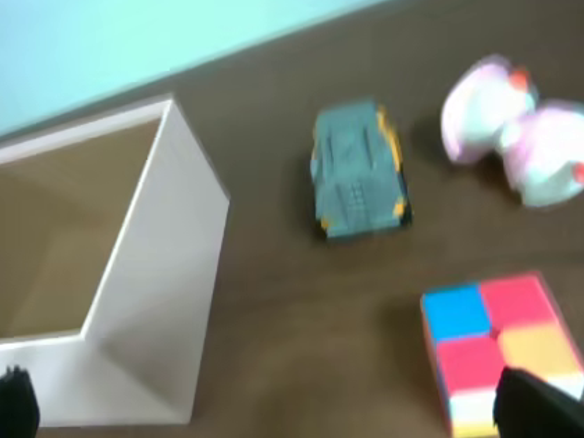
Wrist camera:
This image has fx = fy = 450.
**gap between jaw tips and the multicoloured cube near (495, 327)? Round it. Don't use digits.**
fourteen centimetres

